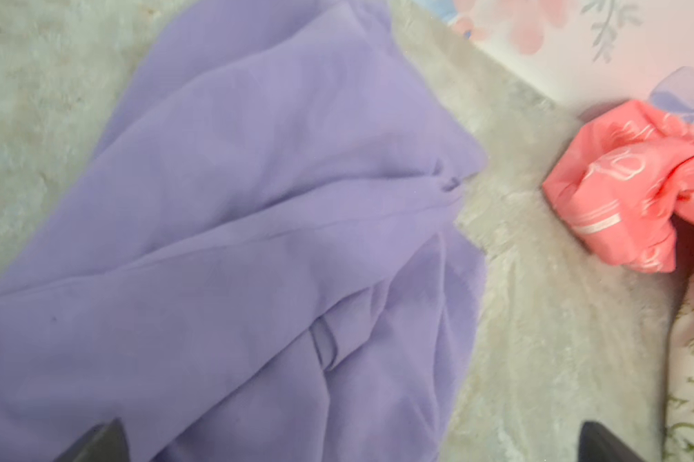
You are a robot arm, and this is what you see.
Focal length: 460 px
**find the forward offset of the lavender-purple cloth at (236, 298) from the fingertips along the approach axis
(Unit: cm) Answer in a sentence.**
For the fingertips to be even with the lavender-purple cloth at (236, 298), the arm must advance 8.0 centimeters.

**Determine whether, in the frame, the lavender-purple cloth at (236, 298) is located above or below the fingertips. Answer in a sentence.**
The lavender-purple cloth at (236, 298) appears above the fingertips in the frame.

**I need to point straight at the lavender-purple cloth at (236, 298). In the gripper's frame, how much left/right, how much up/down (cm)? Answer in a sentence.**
It's 4.1 centimeters to the left and 3.0 centimeters down in the gripper's frame.

